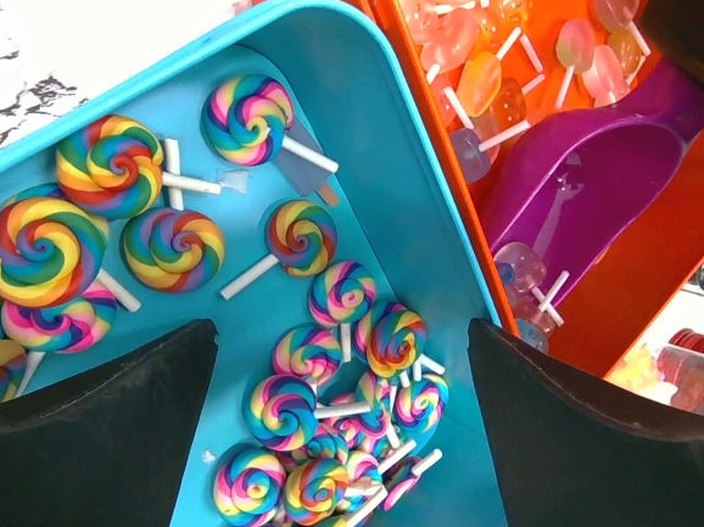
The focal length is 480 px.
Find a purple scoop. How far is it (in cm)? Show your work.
Pixel: (586, 169)
Opposite edges: (543, 121), (641, 211)
Apparent size = sqrt((641 - 543)^2 + (211 - 121)^2) = 133 px
Actual size ≈ 5.5 cm
Distance = focal length * actual size / apparent size = 480 * 5.5 / 133 = 19.8 cm
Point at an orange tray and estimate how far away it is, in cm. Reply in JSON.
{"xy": [657, 254], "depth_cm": 24.0}
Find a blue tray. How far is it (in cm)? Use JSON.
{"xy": [396, 216], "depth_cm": 14.6}
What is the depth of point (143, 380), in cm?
10.4
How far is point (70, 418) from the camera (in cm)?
7.8
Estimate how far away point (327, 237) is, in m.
0.164
